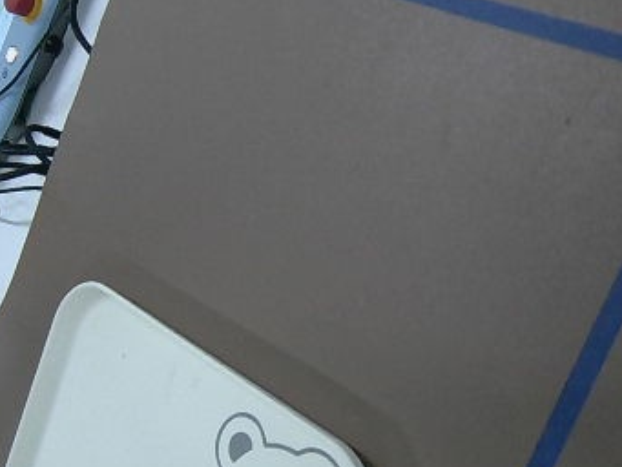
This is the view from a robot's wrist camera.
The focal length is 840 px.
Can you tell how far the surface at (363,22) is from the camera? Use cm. The surface at (363,22) sits about 42.2 centimetres away.
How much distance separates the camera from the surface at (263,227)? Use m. Around 0.441 metres.
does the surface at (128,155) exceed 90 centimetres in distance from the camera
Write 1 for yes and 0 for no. 0
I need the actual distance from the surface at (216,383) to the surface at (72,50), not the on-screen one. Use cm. My estimate is 44.1 centimetres.
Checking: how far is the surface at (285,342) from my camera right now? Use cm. The depth is 41.6 centimetres.
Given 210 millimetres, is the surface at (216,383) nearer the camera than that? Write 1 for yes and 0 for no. 0
